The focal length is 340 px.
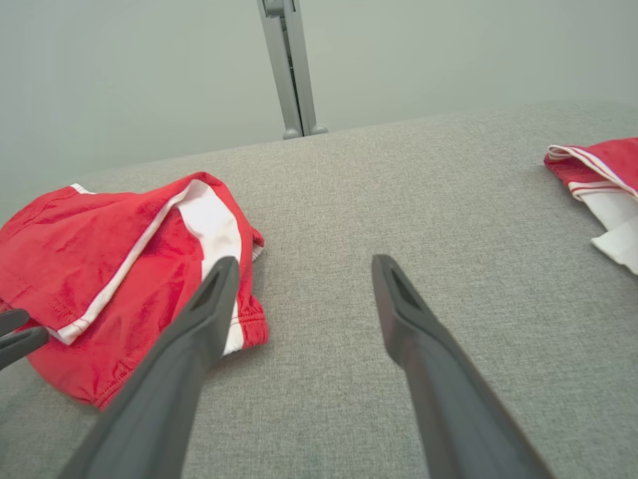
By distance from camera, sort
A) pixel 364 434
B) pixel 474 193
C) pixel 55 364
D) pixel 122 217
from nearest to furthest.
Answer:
pixel 364 434, pixel 55 364, pixel 122 217, pixel 474 193

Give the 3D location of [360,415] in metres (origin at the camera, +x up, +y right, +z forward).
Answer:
(-0.091, 0.022, 0.175)

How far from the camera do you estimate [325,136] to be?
1.450 ft

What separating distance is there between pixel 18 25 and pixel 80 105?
185mm

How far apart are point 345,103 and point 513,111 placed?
0.406m

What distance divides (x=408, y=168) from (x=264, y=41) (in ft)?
1.686

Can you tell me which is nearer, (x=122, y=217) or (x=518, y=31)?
(x=122, y=217)

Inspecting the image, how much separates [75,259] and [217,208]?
0.112 metres

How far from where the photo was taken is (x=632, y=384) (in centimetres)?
17.0

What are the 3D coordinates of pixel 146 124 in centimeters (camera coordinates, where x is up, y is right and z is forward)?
(27.6, -41.3, 76.6)

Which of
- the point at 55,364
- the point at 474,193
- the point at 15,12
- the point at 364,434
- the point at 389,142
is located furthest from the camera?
the point at 15,12

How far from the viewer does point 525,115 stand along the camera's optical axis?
399 mm

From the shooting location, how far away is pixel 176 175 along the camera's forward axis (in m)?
0.400

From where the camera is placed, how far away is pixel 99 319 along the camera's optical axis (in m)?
0.215

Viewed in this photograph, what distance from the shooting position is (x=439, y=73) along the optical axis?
0.706 metres

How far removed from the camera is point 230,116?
0.763 m

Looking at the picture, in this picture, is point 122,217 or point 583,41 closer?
point 122,217

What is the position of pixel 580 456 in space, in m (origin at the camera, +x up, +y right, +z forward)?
(-0.098, 0.118, 0.154)

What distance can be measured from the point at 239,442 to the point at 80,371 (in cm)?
10.4

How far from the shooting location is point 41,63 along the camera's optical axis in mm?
667

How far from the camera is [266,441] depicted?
0.560 feet

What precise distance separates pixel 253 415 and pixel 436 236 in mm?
175

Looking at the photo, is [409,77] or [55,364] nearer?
[55,364]
